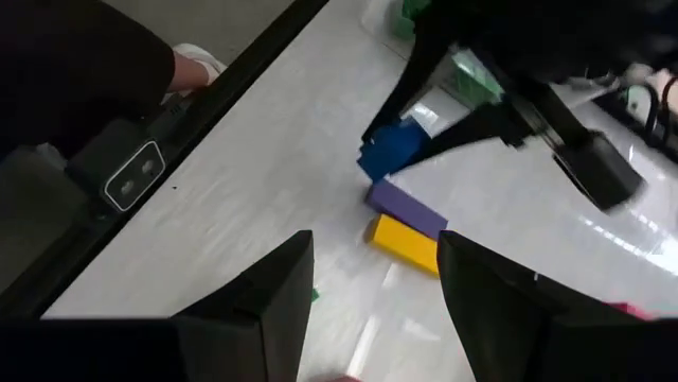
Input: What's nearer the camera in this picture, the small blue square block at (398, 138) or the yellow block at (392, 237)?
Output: The small blue square block
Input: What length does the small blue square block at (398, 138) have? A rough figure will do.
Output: 4 cm
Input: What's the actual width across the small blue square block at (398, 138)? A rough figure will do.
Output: 3 cm
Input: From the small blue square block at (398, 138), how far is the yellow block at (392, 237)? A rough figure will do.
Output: 11 cm
